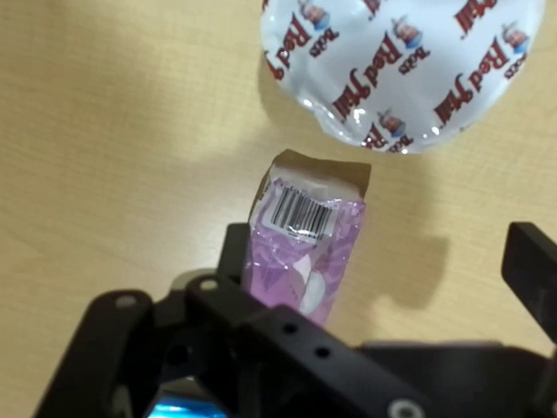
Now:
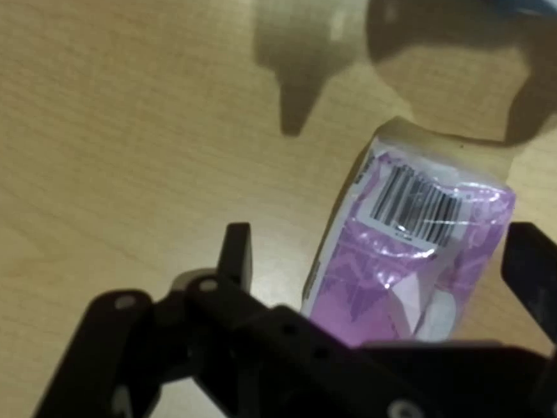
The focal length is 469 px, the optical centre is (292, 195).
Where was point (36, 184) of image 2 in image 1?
[31, 208]
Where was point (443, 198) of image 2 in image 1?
[319, 207]
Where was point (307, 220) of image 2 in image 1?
[233, 221]
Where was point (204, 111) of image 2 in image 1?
[150, 151]
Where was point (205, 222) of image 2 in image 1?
[160, 227]
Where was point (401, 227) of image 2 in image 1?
[291, 228]
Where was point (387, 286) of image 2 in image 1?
[286, 267]
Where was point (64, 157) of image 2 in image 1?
[50, 188]
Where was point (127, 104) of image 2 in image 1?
[92, 149]
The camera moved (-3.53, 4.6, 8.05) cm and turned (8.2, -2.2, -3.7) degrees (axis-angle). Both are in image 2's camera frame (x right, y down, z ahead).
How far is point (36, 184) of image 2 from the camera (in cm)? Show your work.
Same point in image 1: (31, 208)
Lens distortion: small
Without the rotation = (31, 208) rotated by (-8.2, 2.2, 3.7) degrees = (49, 259)
Disparity in y = 259 − 184 = 75 px
Pixels from centre = 259 − 195 = 64 px
Depth = (focal length × move down − pixels from centre × move ahead) ÷ disparity = (469 × 4.6 − 64 × 8.05) ÷ 75 = (2157.4 − 515.2) ÷ 75 = 1642.2 ÷ 75 = 21.9 cm
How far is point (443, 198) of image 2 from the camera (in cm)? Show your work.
Same point in image 1: (319, 207)
Lens distortion: small
Without the rotation = (319, 207) rotated by (-8.2, 2.2, 3.7) degrees = (335, 277)
Disparity in x = 335 − 443 = -108 px
Pixels from centre = 335 − 292 = 43 px
Depth = (focal length × move right − pixels from centre × move ahead) ÷ disparity = (469 × (-3.53) − 43 × 8.05) ÷ (-108) = (-1655.57 − 346.15) ÷ (-108) = -2001.72 ÷ (-108) = 18.5 cm
